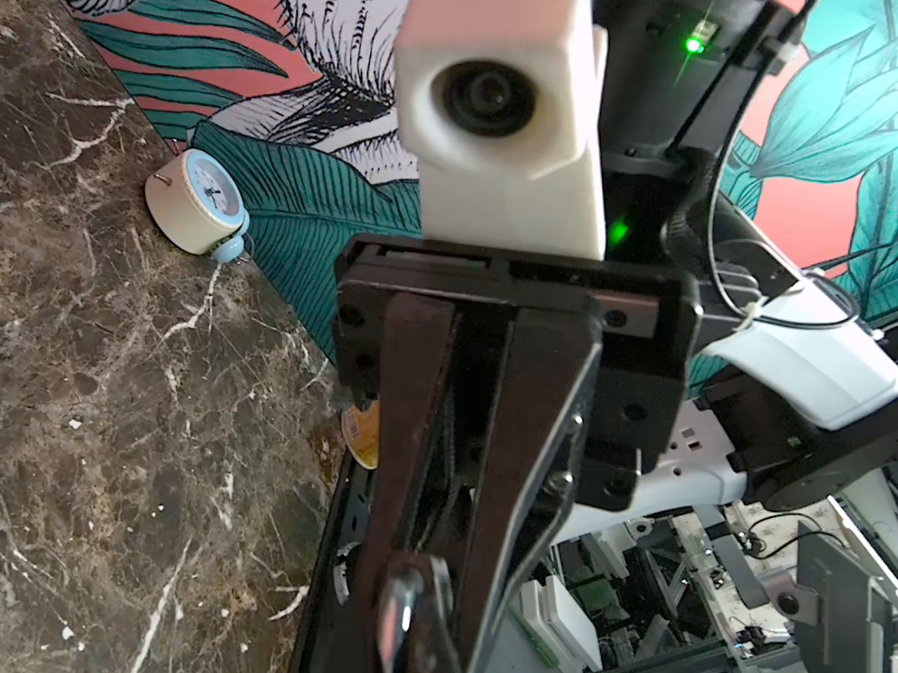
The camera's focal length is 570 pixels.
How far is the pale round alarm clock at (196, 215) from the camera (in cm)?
56.3
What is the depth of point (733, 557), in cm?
76.4
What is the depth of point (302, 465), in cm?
55.5
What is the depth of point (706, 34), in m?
0.17
